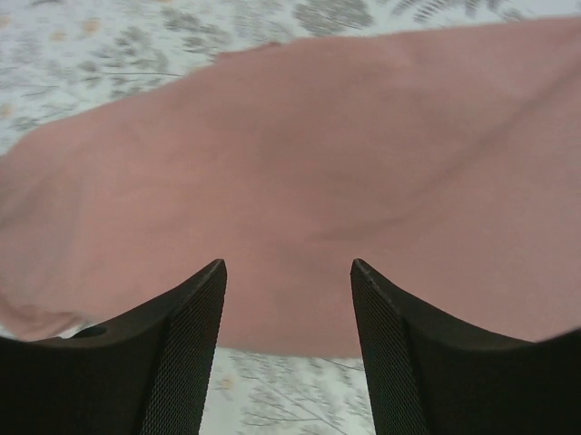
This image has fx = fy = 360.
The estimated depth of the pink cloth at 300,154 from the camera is thirty-two centimetres.
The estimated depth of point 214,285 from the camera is thirteen centimetres.
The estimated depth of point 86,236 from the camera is thirty-three centimetres.
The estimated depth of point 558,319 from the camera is twenty-seven centimetres.
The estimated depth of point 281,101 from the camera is thirty-three centimetres.
